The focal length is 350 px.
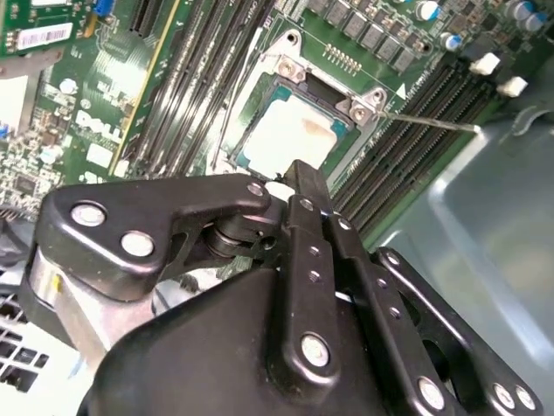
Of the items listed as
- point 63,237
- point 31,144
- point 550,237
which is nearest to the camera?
point 63,237

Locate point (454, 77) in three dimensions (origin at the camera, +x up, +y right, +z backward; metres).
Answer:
(0.069, 0.093, -0.180)

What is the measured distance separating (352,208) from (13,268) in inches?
10.47

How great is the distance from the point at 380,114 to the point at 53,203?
16.7 centimetres

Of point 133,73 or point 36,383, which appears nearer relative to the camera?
point 133,73

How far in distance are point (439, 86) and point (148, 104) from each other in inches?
6.10

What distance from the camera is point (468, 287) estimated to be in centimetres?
16.3

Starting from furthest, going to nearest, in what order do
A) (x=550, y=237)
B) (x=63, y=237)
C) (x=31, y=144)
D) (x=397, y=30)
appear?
(x=31, y=144)
(x=397, y=30)
(x=550, y=237)
(x=63, y=237)

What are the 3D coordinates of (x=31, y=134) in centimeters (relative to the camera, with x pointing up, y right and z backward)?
(4.4, -14.6, -20.3)

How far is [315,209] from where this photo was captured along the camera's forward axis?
0.406 ft

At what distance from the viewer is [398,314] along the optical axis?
0.279 ft

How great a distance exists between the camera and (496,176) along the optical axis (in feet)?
0.59

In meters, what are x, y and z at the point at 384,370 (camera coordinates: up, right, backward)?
(-0.034, 0.022, -0.072)

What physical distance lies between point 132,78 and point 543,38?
215 millimetres

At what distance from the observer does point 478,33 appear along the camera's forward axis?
0.17 m

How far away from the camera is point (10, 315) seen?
0.808 ft

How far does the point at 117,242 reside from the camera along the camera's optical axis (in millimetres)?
66

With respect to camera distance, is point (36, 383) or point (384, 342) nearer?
point (384, 342)

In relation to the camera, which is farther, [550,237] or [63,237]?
[550,237]

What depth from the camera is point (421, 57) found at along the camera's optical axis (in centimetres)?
17.9

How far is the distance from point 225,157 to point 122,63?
0.07 metres

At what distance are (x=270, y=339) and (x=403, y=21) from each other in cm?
16.9

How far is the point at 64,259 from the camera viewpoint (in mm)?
66
